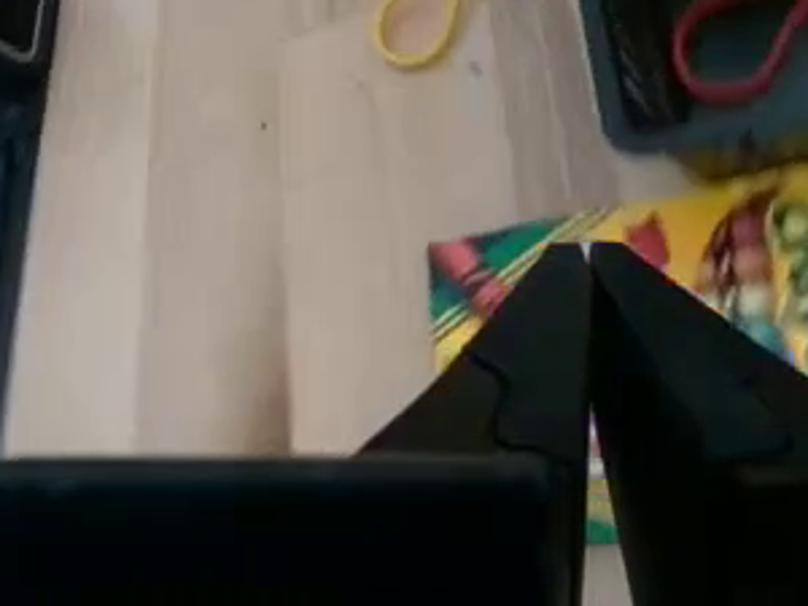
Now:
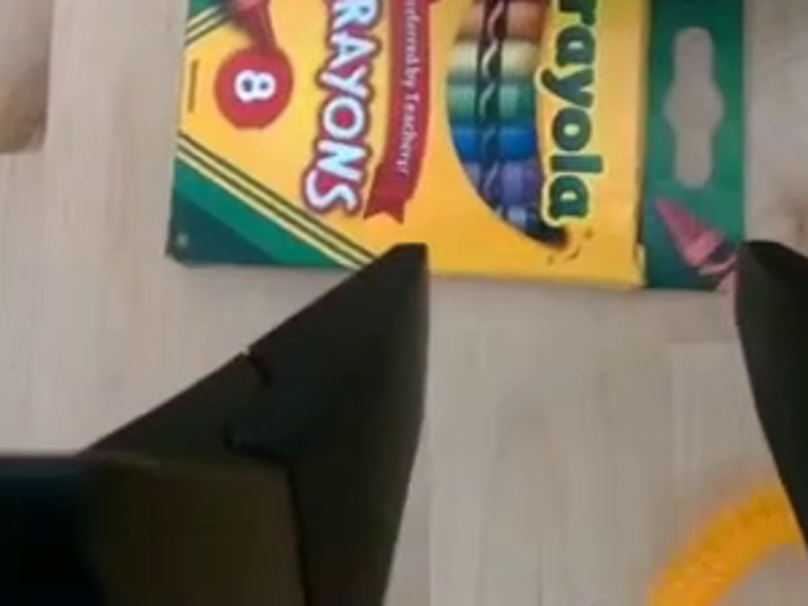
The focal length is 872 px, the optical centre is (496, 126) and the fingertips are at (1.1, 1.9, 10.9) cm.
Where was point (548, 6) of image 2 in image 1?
[770, 251]
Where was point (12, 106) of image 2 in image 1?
[254, 436]
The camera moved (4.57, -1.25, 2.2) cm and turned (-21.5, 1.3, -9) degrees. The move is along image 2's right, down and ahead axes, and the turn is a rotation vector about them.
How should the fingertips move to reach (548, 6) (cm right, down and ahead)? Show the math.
Same point in image 1: (770, 251)
Lens distortion: small
Without the rotation = (770, 251) rotated by (21.5, -1.3, 9) degrees = (753, -39)
Shift in x = 753 - 548 = 205 px
Pixels from centre = 753 - 496 = 257 px
Depth = (focal length * move right - pixels from centre * move ahead) / shift = (872 * 4.57 - 257 * 2.2) / 205 = (3985.04 - 565.4) / 205 = 3419.64 / 205 = 16.7 cm
Right of the camera = (x - centre x) * depth / focal length = (548 - 496) * 16.7 / 872 = 1.0 cm
Down from the camera = (y - centre y) * depth / focal length = (6 - 126) * 16.7 / 872 = -2.3 cm
Offset = (right, down, depth) - fingertips = (1.0, -2.3, 16.7) - (1.1, 1.9, 10.9) = (-0.1, -4.2, 5.8) cm
Between the fingers? no
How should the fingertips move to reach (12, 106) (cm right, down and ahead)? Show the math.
Same point in image 1: (254, 436)
Lens distortion: small
Without the rotation = (254, 436) rotated by (21.5, -1.3, 9) degrees = (227, 58)
Shift in x = 227 - 12 = 215 px
Pixels from centre = 227 - 496 = -269 px
Depth = (focal length * move right - pixels from centre * move ahead) / shift = (872 * 4.57 - (-269) * 2.2) / 215 = (3985.04 - (-591.8)) / 215 = 4576.84 / 215 = 21.3 cm
Right of the camera: about -12.0 cm
Down from the camera: about -0.5 cm
Offset = (right, down, depth) - fingertips = (-12.0, -0.5, 21.3) - (1.1, 1.9, 10.9) = (-13.1, -2.4, 10.4) cm
Between the fingers? no
